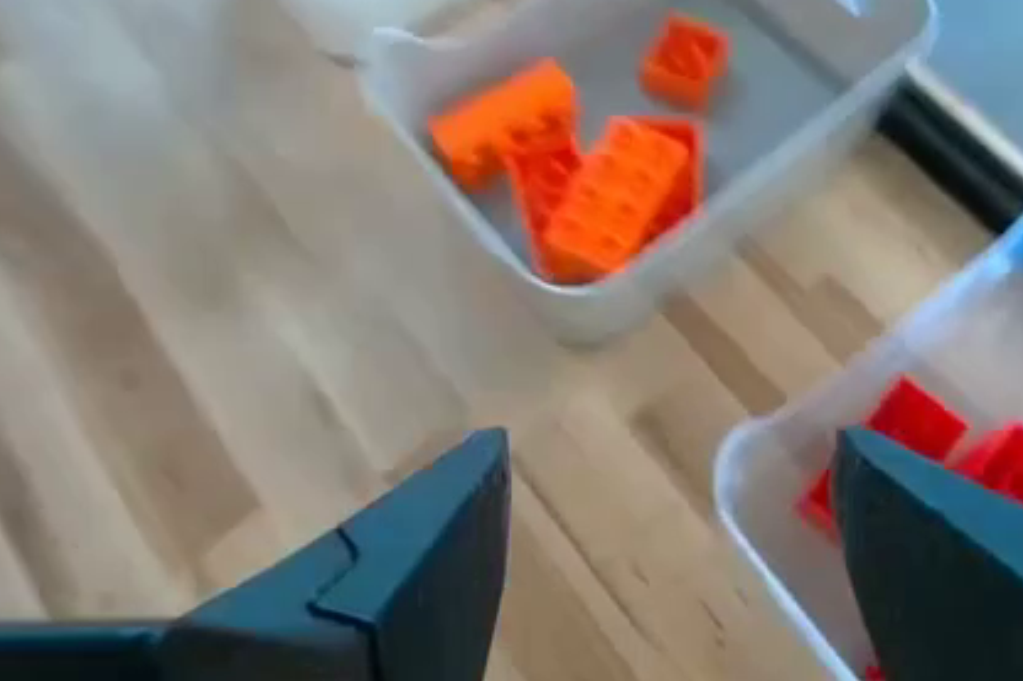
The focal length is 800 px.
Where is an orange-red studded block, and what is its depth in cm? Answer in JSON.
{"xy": [684, 60], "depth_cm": 37.1}
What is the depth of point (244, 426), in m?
0.33
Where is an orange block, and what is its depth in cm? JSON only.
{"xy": [620, 190], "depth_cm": 32.3}
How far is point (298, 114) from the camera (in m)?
0.38
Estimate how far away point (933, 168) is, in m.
0.36
